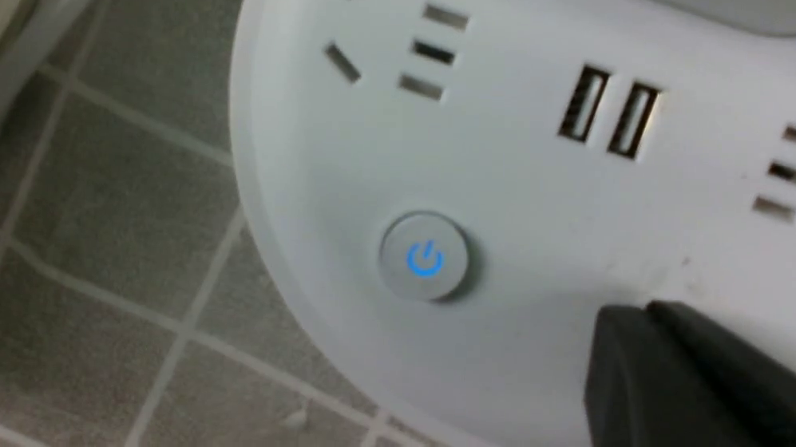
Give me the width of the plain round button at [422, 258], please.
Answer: 0.6 in
